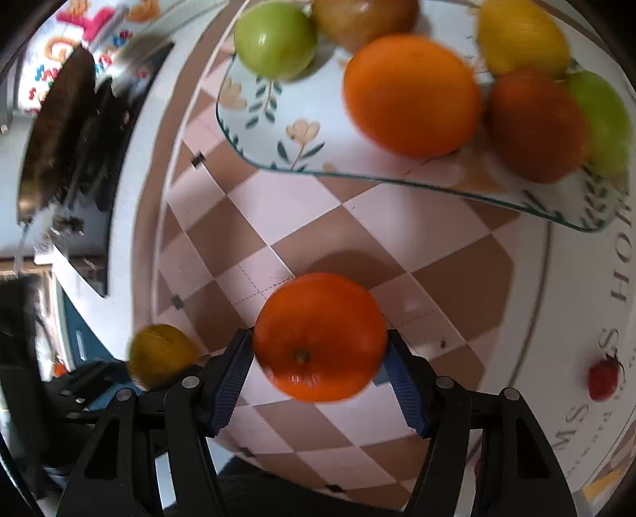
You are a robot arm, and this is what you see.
Input: depth check: pixel (x=273, y=140) beyond pixel (x=255, y=378)? True or false?
Output: False
Input: Need the farther of pixel (x=318, y=425) and pixel (x=357, y=304) from the camera.
Output: pixel (x=318, y=425)
Input: How far back from the lens is the plate at (x=279, y=131), in mm?
Output: 132
Input: how far away is pixel (x=437, y=313) from the camera in this shot
[mm]
Output: 118
